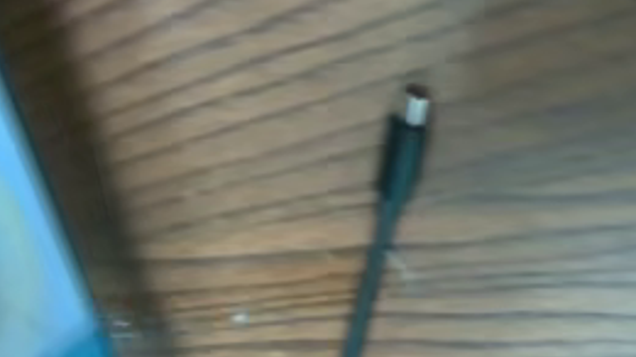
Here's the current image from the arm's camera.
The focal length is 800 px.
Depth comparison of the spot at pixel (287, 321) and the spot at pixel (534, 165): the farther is the spot at pixel (287, 321).
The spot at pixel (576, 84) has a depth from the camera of 17.8 centimetres.
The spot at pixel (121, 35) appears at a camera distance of 22.7 centimetres.
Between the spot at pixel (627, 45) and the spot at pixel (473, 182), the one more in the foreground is the spot at pixel (627, 45).
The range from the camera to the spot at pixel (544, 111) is 18.4 centimetres.
